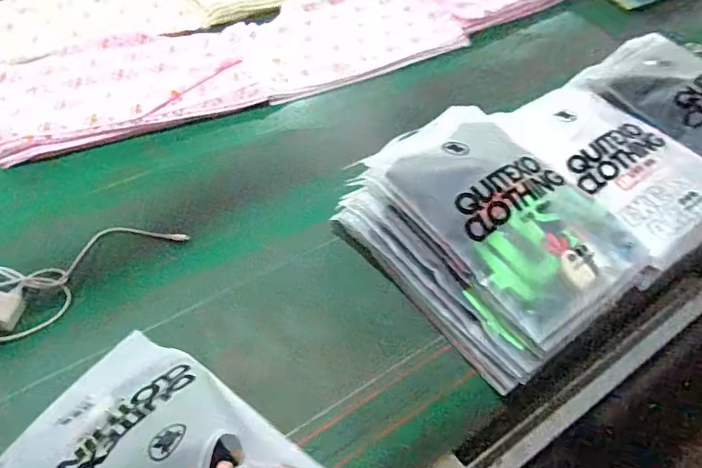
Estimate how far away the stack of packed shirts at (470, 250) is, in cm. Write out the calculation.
Endpoints: (392, 139), (583, 331)
True span ≈ 38.0 cm
Span in the image = √((583 - 392)² + (331 - 139)²) = 271 px
Focal length ≈ 510 px
Distance from the camera = focal length · true span / span in the image = 510 · 38.0 / 271 = 71.5 cm
